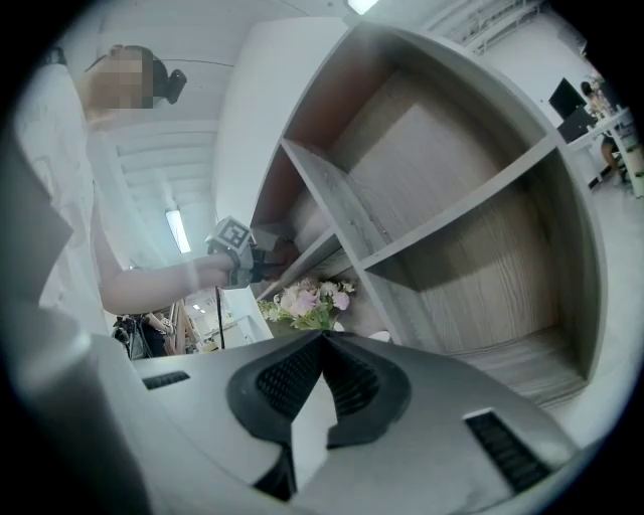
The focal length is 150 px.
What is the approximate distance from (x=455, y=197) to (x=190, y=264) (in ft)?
1.640

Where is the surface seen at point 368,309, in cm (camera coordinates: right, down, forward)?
(12.0, 14.4, 37.4)

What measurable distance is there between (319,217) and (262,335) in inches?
65.48

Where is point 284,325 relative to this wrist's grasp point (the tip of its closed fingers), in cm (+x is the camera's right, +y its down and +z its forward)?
(-17.9, 29.3, 58.0)

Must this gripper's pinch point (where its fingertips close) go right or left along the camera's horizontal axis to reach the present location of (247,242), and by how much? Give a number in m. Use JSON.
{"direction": "left", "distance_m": 0.161}

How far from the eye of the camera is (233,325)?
131.5cm

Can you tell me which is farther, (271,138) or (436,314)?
(271,138)

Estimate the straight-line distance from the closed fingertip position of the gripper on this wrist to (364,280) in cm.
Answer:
11.7

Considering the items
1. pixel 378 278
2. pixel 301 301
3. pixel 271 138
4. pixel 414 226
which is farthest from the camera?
pixel 271 138

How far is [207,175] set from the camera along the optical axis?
162.9cm

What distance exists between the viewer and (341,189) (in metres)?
0.268

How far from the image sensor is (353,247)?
0.680 feet

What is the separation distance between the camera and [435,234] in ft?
0.757

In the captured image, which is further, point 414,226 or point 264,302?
point 264,302

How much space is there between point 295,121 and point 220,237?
0.272m

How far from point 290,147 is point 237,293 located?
6.685ft

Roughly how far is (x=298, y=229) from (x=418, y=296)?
0.397 m

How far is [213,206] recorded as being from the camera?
5.962 feet

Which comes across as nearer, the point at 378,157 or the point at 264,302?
the point at 378,157

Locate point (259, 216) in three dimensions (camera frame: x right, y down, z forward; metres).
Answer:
(-0.199, -0.118, 0.450)

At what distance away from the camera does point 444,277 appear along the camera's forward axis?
9.11 inches

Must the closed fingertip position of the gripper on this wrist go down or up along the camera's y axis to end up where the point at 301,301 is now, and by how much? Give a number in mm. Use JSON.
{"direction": "down", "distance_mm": 64}

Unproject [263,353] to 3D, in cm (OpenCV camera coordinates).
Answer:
(-3.1, 5.1, 6.7)

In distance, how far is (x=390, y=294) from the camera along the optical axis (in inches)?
8.37

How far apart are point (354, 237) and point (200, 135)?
80.76 inches

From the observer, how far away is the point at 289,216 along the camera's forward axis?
0.520 m

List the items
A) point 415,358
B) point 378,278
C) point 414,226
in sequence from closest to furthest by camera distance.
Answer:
1. point 415,358
2. point 378,278
3. point 414,226
